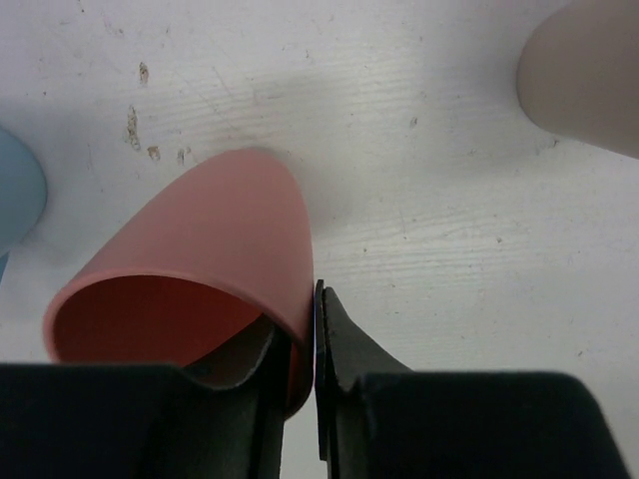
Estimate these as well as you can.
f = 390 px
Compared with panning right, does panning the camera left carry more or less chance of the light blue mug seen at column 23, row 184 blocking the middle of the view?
more
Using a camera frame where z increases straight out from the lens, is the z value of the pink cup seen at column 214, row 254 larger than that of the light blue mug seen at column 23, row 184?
no
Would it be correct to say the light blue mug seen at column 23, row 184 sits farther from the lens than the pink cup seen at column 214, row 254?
yes
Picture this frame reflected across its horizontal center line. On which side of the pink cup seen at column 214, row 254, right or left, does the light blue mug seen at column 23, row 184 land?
left
